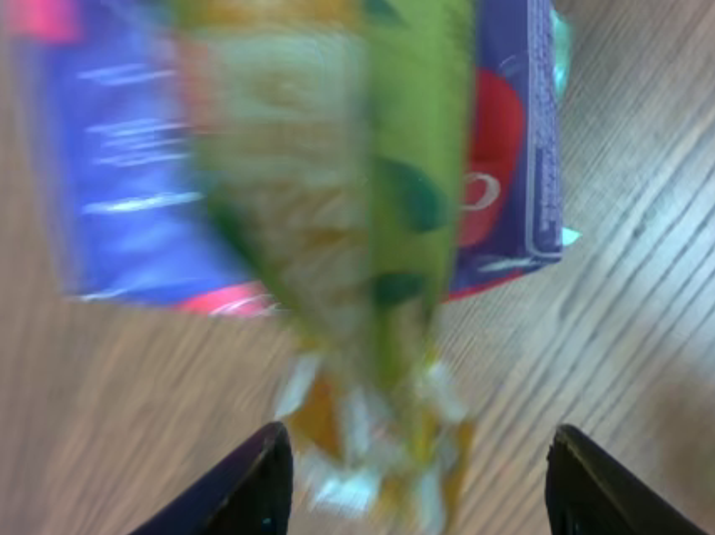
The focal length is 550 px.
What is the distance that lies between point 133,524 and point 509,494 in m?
0.20

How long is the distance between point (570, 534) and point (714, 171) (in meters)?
0.18

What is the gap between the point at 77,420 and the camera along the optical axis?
0.27m

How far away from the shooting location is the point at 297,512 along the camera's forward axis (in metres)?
0.29

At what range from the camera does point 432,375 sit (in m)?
0.25

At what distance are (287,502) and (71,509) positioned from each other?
9.90 inches

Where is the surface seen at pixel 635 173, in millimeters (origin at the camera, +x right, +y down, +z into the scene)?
(109, -37, 200)

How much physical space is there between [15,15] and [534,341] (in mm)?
230

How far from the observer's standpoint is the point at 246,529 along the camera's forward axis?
0.248 feet

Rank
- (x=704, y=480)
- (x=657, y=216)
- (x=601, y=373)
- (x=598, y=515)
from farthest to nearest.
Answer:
1. (x=704, y=480)
2. (x=601, y=373)
3. (x=657, y=216)
4. (x=598, y=515)

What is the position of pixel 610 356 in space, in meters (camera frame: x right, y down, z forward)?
(0.116, 0.041, 0.238)

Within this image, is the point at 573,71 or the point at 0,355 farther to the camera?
the point at 0,355

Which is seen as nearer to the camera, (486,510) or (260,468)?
(260,468)

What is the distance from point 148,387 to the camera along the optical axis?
10.15 inches

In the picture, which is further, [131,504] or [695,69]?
[131,504]

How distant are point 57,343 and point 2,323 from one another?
0.89 inches

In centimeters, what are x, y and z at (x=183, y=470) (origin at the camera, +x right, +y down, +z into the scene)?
(-8.5, 10.0, 28.0)

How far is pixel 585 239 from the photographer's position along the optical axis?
21.4 centimetres

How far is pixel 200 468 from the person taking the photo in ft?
0.92

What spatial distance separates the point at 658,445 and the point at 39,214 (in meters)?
0.30

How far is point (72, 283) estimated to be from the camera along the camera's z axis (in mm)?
235

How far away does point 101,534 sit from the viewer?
302 mm

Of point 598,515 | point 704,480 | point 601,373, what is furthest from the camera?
point 704,480
